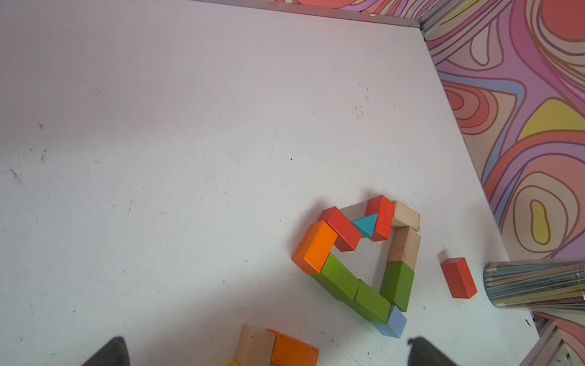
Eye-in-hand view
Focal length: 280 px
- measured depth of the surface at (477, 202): 65.9 centimetres
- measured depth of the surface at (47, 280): 23.4 centimetres
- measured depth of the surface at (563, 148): 63.5 centimetres
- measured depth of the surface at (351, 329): 39.8 centimetres
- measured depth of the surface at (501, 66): 69.4 centimetres
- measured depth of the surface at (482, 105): 73.5 centimetres
